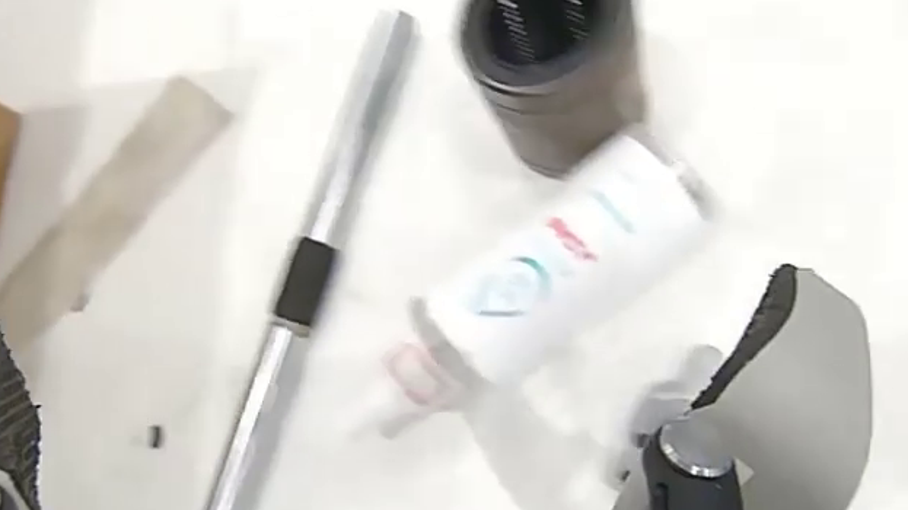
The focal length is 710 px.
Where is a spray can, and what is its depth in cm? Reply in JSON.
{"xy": [624, 222], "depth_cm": 20.5}
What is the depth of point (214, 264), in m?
0.312
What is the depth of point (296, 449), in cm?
27.3
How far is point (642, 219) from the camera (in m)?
0.204
